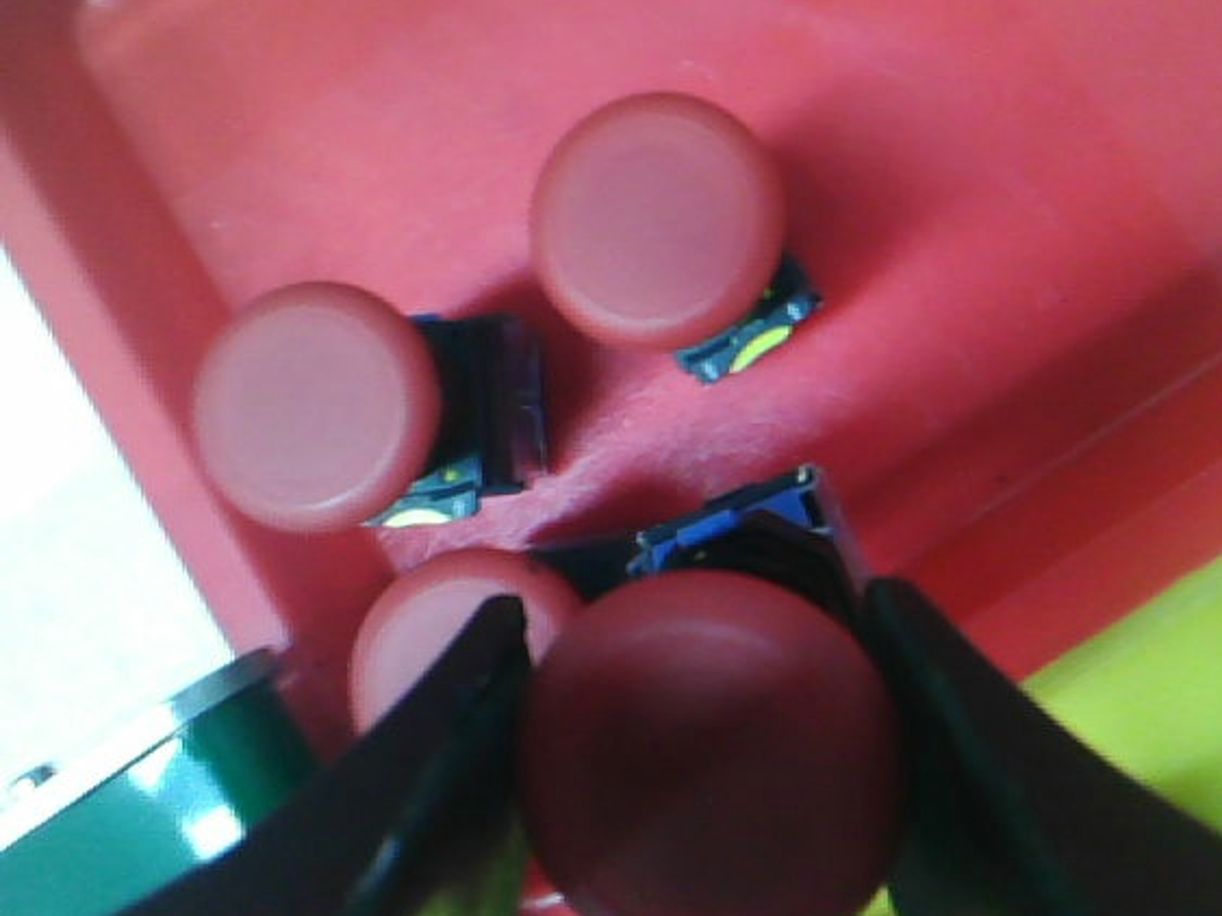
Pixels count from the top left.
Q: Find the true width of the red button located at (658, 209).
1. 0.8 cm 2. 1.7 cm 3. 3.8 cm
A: 3
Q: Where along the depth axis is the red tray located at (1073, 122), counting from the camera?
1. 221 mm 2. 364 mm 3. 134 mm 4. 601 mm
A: 1
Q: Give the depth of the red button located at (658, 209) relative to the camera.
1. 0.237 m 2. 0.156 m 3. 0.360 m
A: 2
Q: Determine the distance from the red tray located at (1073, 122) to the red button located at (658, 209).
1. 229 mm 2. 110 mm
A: 2
